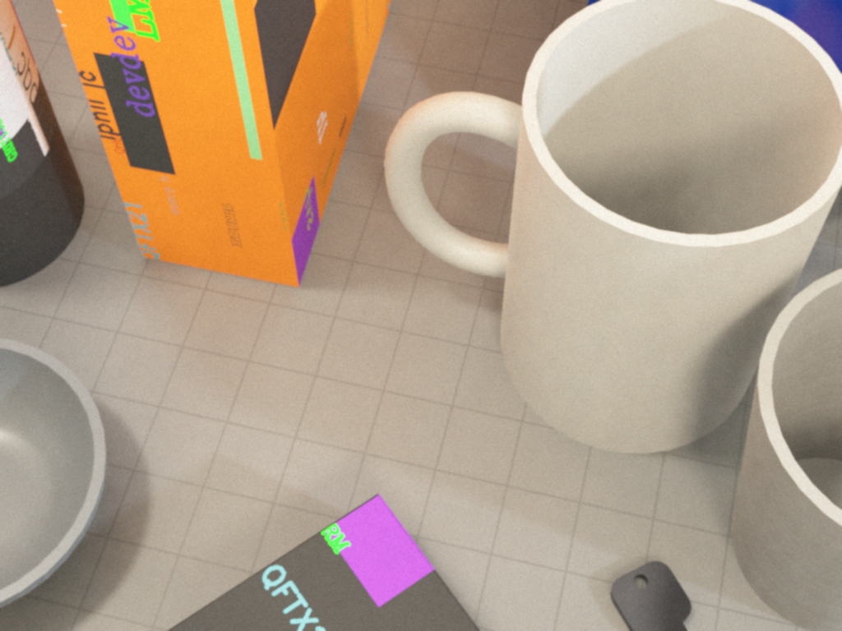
What distance separates the mug seen at (x=657, y=158) from the spot at pixel (x=600, y=304)? Report lengths in metres. Leave out the unit.
Answer:
0.079
quick check: the spot at pixel (x=612, y=288) or the mug seen at (x=657, y=158) closer to cam?
Answer:
spot at pixel (x=612, y=288)
What's the distance to the spot at pixel (x=52, y=170) from the camera position? Report lengths in metres. Leave out the unit.
Answer:
0.387
Range to the spot at pixel (x=224, y=73)? Report lengths in metres. Leave out the unit.
Answer:
0.320
